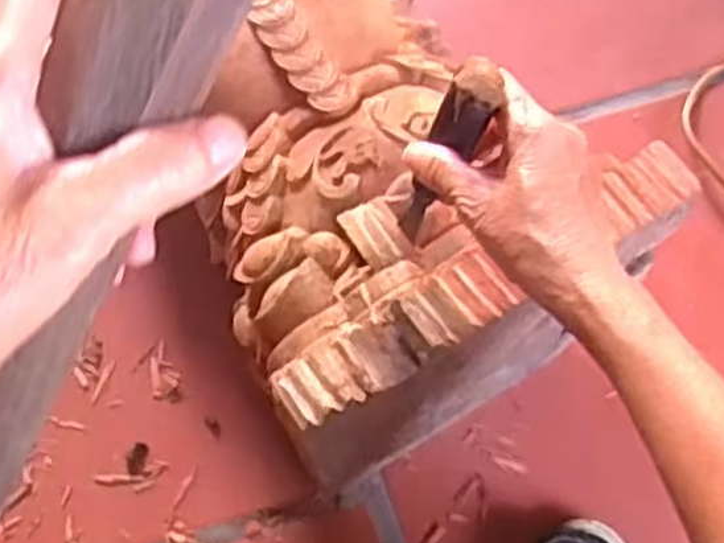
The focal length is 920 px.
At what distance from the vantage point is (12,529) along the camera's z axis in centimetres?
70.4

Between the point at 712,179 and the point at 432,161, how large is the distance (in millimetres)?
431

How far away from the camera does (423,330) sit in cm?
53.5

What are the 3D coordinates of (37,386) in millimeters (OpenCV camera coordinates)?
(-99, 35, 280)

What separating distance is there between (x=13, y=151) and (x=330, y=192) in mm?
358

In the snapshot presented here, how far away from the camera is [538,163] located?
0.427m

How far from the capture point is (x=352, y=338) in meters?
0.542

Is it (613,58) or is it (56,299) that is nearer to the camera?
(56,299)

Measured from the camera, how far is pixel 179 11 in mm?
250

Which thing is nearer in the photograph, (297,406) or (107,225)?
(107,225)

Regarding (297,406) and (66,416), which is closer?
(297,406)

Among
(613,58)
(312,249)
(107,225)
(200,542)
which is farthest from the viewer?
(613,58)

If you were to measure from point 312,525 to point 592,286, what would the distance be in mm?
387

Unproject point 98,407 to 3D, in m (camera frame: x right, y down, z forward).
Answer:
(-0.215, 0.111, 0.745)

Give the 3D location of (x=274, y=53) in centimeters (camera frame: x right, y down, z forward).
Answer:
(-6.0, -15.0, 63.4)

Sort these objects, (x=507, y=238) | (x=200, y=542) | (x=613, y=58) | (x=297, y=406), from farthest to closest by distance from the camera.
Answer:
(x=613, y=58)
(x=200, y=542)
(x=297, y=406)
(x=507, y=238)

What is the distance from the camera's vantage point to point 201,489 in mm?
718

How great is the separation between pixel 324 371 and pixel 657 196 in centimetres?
23.1

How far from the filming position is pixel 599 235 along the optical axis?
413 mm

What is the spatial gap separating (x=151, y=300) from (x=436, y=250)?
12.33 inches

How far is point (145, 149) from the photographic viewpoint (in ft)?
0.827

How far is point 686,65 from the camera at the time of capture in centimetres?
87.6

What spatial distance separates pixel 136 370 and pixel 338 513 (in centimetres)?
20.5
